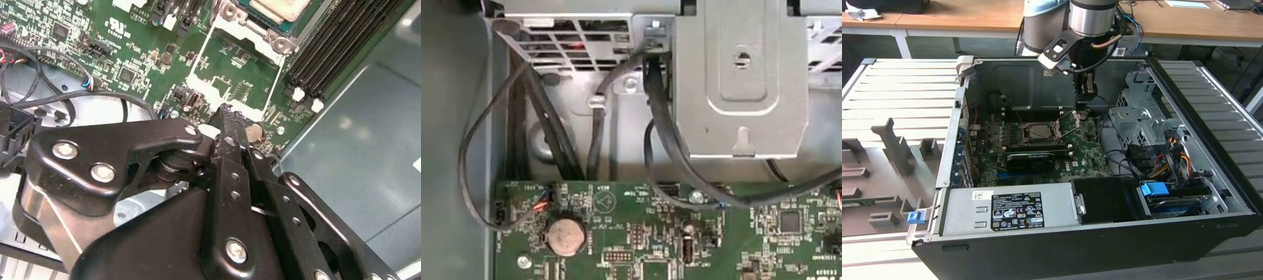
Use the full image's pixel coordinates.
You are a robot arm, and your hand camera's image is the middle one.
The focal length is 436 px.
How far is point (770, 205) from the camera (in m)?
0.238
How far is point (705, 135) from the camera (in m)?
0.158
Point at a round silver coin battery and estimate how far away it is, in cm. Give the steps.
Location: (567, 235)
Edges: (546, 237), (585, 237)
Apparent size = 585 - 546 = 39 px
True size ~ 2.1 cm
Distance = focal length * true size / apparent size = 436 * 2.1 / 39 = 23.5 cm
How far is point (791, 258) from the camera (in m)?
0.237
